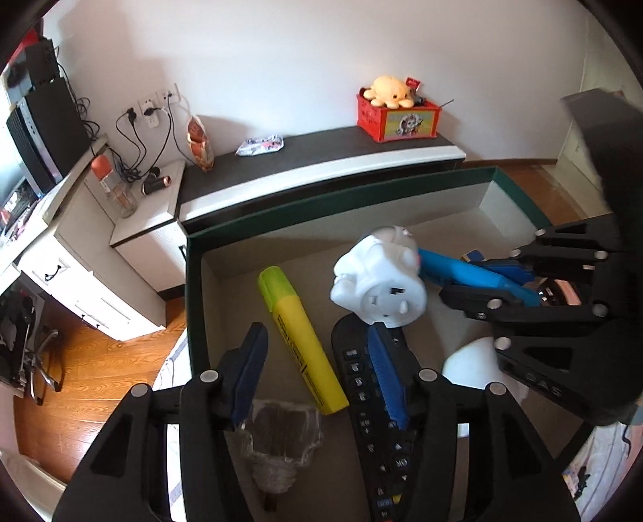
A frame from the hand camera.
Query: is pixel 478,105 closer than 400 millimeters to the camera
Reply YES or NO.
Result: NO
Query: Let me know whether pixel 192,347 is farther from the camera than 140 millimeters. Reply YES or NO.
Result: NO
Query: Which of pixel 312,91 and pixel 456,191 is at the greater distance from the camera?
Result: pixel 312,91
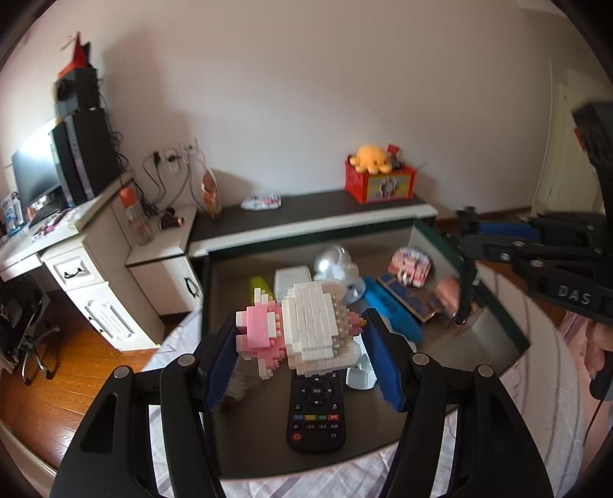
Query: is pixel 121,119 closer than 500 millimeters to the camera
Reply YES or NO.
Result: NO
Query: Let me know whether pixel 335,174 is farther from the camera than 3000 millimeters. Reply YES or NO.
Result: NO
Query: Which of pixel 400,305 and pixel 444,172 is at the greater distance from the camera?
Result: pixel 444,172
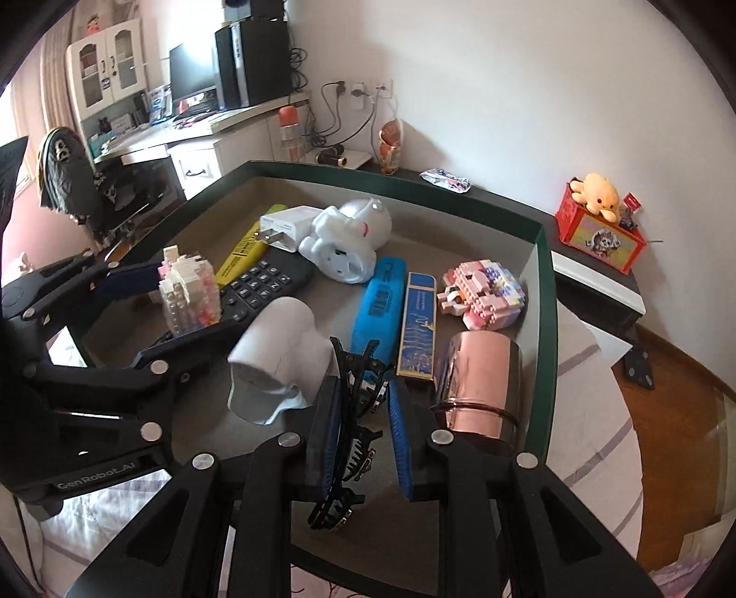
Query: is pixel 271,166 closer than 300 millimeters to the camera
Reply YES or NO.
Result: YES
Query: Let me know whether pixel 588,258 is farther from the camera than 2000 millimeters. Reply YES or NO.
Result: NO
Query: Which of pixel 315,298 and pixel 307,367 is at the greater distance from the camera?
Result: pixel 315,298
